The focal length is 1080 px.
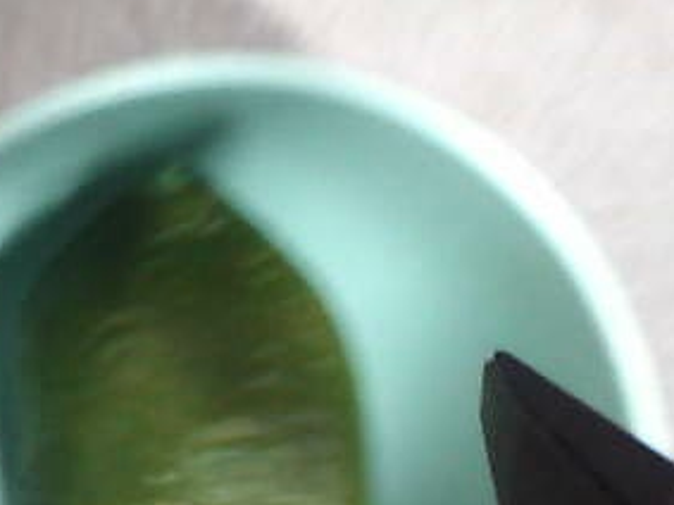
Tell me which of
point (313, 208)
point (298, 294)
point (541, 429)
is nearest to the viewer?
point (541, 429)

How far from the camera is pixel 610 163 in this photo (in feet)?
0.71

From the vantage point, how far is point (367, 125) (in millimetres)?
148

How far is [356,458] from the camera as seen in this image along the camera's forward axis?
0.514 ft

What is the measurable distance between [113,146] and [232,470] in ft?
0.16

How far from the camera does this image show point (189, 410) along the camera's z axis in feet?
0.47

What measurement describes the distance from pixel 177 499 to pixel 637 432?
0.205 feet

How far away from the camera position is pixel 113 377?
0.474 feet

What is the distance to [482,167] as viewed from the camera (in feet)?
0.48

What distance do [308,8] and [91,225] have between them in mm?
62

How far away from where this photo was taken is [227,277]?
0.15 m

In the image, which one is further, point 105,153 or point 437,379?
point 437,379

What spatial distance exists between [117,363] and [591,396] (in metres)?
0.07

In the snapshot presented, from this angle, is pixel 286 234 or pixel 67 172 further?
pixel 286 234

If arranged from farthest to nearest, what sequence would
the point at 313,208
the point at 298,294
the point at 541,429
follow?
1. the point at 313,208
2. the point at 298,294
3. the point at 541,429

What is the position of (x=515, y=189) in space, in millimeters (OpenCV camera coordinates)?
(24, -9, 150)

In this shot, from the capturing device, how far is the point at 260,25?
0.19 metres

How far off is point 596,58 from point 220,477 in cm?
11.6

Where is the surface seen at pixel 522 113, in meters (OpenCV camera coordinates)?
(0.035, -0.027, 0.210)

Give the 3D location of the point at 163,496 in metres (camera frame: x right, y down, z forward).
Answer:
(-0.023, 0.031, 0.143)

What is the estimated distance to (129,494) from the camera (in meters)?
0.14

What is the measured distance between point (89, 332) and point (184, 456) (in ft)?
0.07

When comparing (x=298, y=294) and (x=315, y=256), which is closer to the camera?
(x=298, y=294)
